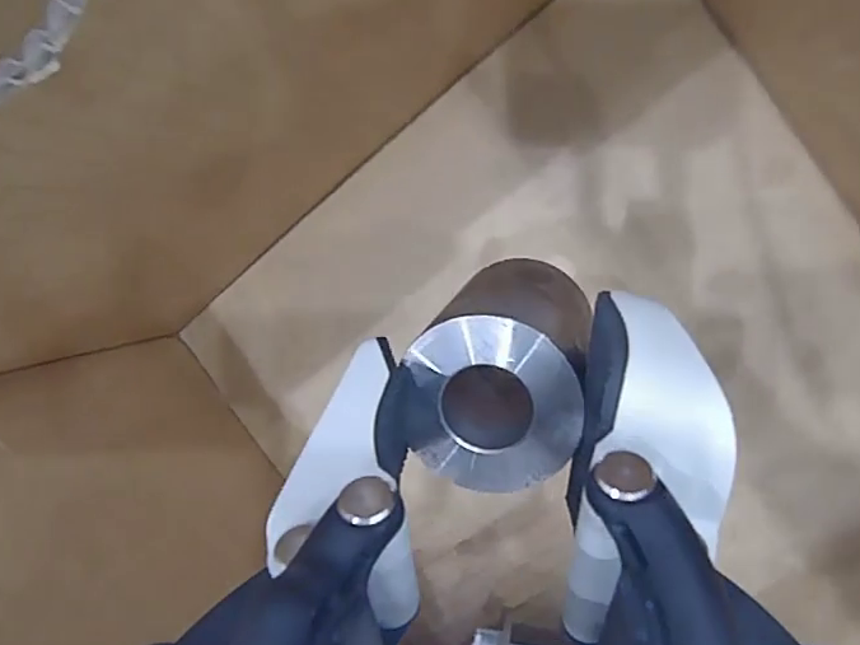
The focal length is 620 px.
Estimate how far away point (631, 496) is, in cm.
8.2
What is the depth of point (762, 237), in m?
0.194
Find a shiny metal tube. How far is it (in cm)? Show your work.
Pixel: (462, 457)
Endpoints: (408, 367), (580, 380)
Span in the image = √((580 - 408)² + (380 - 367)²) = 172 px
True span ≈ 3.2 cm
Distance from the camera = focal length × true span / span in the image = 620 × 3.2 / 172 = 11.5 cm
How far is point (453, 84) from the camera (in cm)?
20.3
